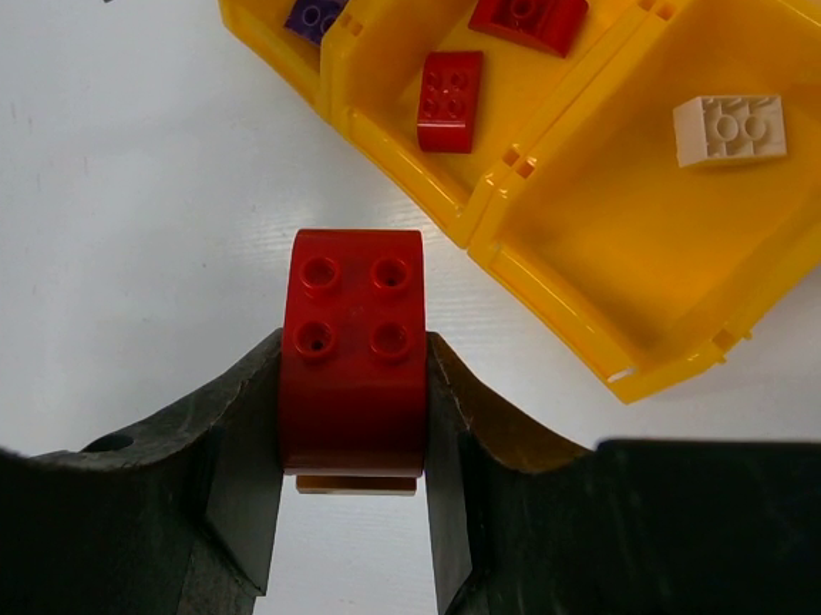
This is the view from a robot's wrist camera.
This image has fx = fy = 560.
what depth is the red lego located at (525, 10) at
12.7 inches.
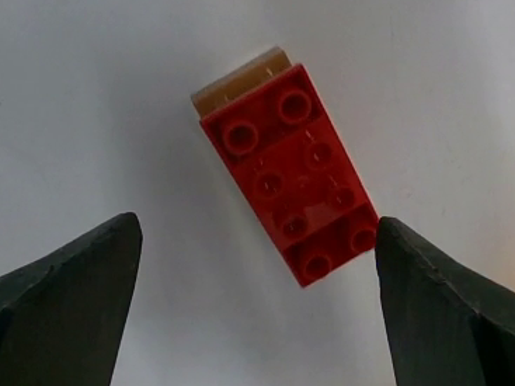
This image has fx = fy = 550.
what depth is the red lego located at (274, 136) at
5.9 inches.
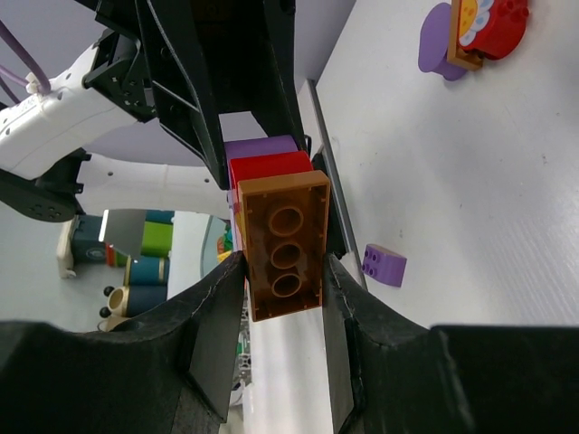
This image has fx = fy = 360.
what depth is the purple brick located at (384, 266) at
14.8 inches.
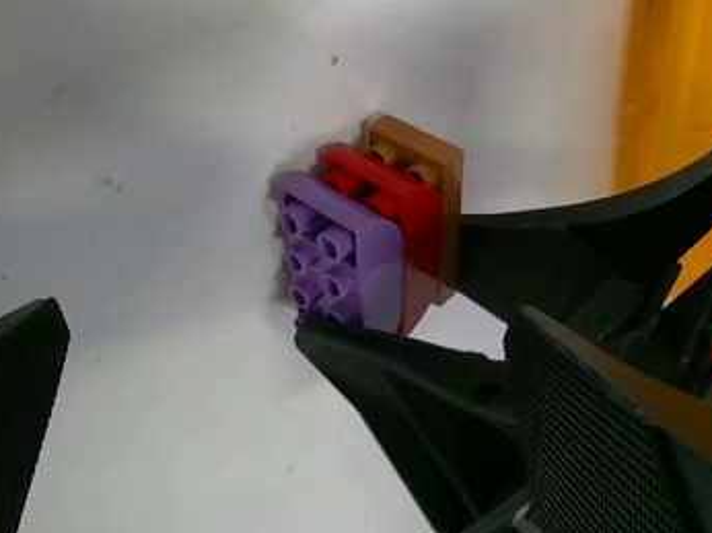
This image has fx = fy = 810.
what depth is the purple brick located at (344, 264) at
9.3 inches.
